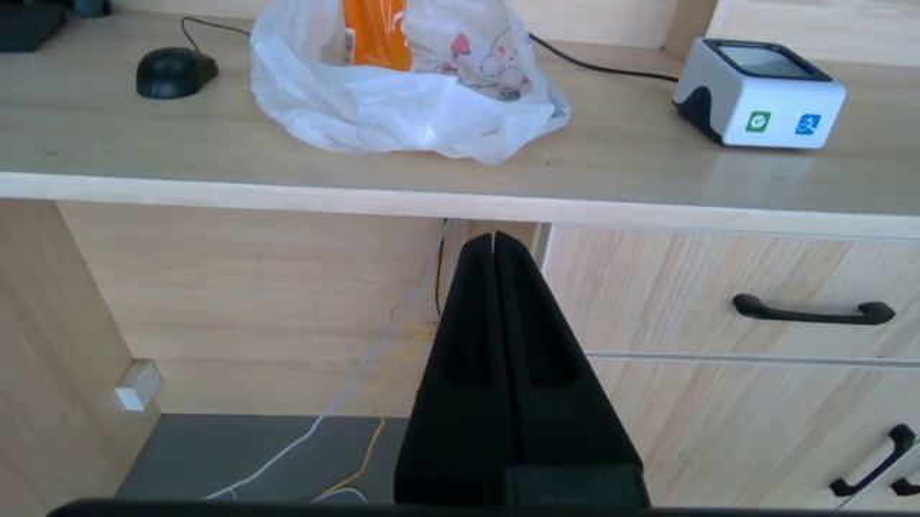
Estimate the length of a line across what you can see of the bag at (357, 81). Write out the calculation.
Actual size: about 24.6 cm
Edge pixels: (250, 81), (548, 81)
Size in the image = 548 - 250 = 298 px
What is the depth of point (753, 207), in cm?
31.4
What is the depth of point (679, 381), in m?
0.438
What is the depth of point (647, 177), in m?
0.341
